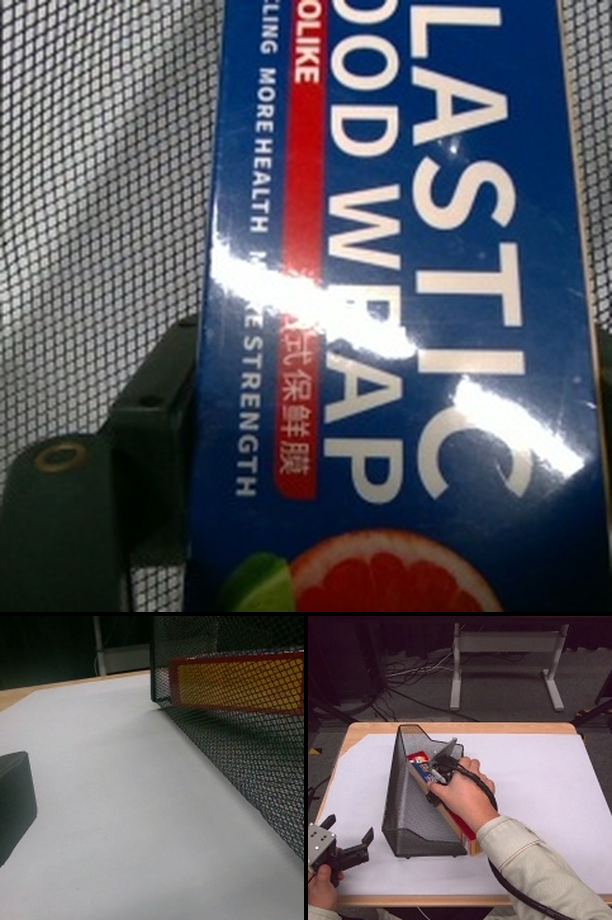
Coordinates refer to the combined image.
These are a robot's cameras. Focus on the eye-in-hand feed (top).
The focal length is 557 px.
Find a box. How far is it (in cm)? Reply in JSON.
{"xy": [404, 256], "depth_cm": 6.3}
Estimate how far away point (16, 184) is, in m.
0.188
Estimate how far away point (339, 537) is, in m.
0.057
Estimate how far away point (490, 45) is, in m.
0.070
